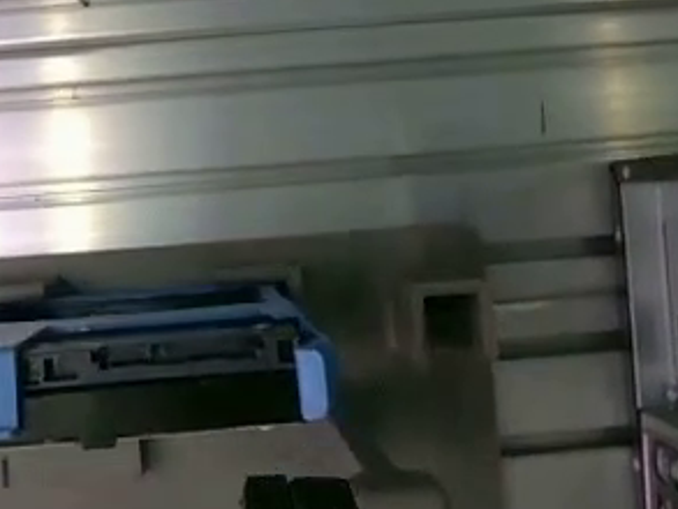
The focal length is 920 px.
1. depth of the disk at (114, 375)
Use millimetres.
Approx. 218 mm
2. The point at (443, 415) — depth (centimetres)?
Approx. 38.6 cm
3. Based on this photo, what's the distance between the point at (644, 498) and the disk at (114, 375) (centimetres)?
Approx. 26.1 cm
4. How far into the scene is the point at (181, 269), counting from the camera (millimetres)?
Approx. 366 mm
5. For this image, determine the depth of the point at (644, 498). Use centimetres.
Approx. 39.7 cm
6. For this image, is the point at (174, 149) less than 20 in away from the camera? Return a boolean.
True
